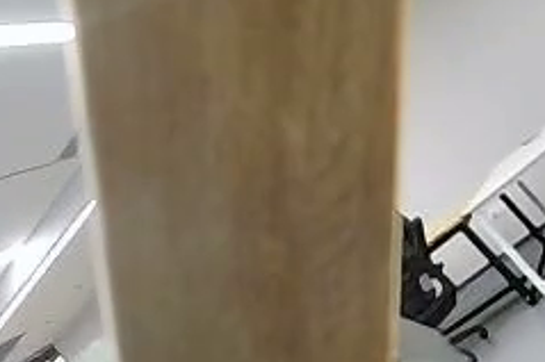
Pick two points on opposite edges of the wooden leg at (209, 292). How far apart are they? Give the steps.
True span ≈ 2.5 cm
Opposite edges: (105, 295), (397, 287)
Span in the image = √((397 - 105)² + (295 - 287)²) = 292 px
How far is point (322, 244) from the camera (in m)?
0.057
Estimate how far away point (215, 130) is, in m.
0.054
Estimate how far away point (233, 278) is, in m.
0.057
